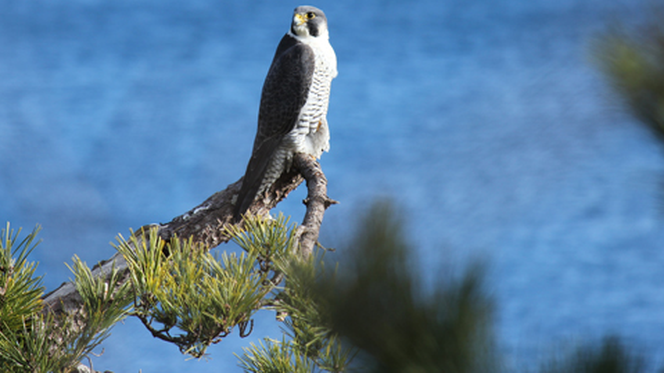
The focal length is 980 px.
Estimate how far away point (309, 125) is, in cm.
197.1
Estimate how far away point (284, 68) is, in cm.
197.4
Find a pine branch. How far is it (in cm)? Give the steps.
Pixel: (215, 223)
Edge pixels: (43, 298), (326, 179)
Size in the image = sqrt((326 - 43)^2 + (298 - 179)^2) = 307 px
Real size: about 55.0 cm
Distance from the camera = focal length * real size / size in the image = 980 * 55.0 / 307 = 175.6 cm
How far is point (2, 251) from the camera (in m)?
1.410
